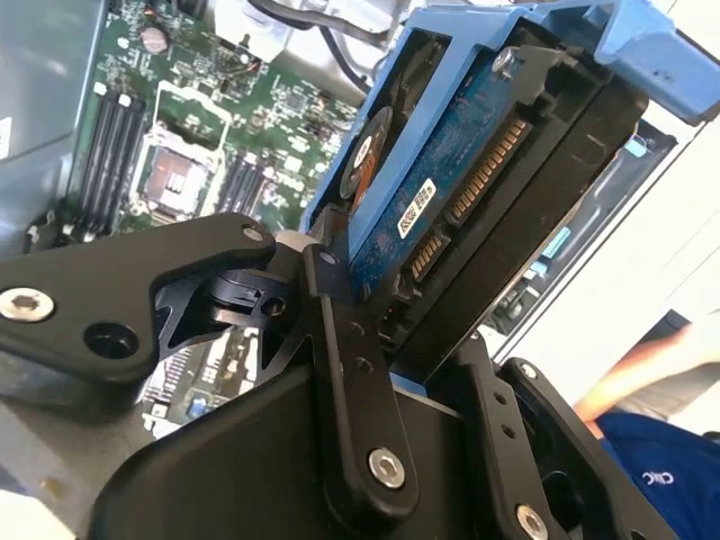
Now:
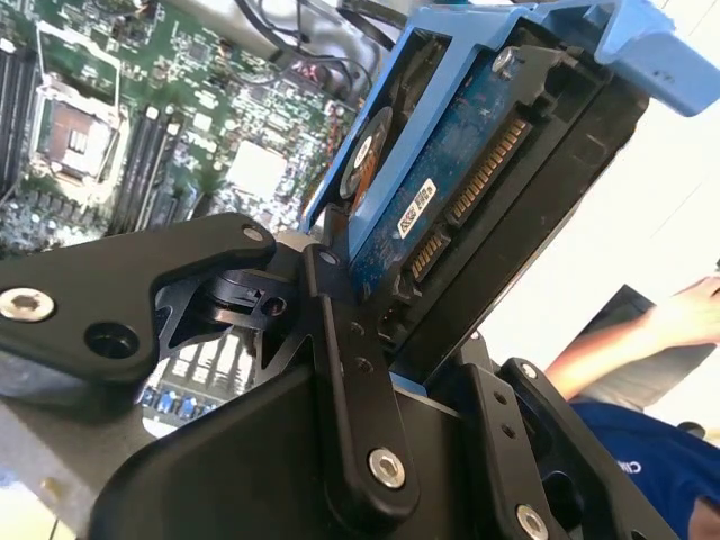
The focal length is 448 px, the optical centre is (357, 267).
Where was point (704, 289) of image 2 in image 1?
out of view
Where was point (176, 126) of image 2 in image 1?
[270, 169]
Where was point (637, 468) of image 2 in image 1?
[669, 479]
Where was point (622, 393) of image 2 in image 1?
[649, 403]
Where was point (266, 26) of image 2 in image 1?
[359, 77]
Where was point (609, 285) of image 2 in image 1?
[656, 308]
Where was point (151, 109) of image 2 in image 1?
[249, 154]
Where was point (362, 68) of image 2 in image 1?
hidden
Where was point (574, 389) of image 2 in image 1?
[608, 403]
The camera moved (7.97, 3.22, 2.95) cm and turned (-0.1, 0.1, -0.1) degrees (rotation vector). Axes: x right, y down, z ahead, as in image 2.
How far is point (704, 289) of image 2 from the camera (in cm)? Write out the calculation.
Same point in image 1: out of view, so can't triangulate
Depth ≈ 70.0 cm
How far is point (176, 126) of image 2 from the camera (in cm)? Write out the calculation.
Same point in image 1: (270, 169)
Lens distortion: small
Without the rotation = (270, 169) rotated by (0.1, -0.1, 0.1) degrees = (269, 168)
Shift in x = 269 - 176 = 93 px
Pixels from centre = 269 - 357 = -88 px
Depth = (focal length · move right - pixels from centre · move ahead) / shift = (448 · 7.97 - (-88) · 2.95) / 93 = (3570.56 - (-259.6)) / 93 = 3830.16 / 93 = 41.2 cm
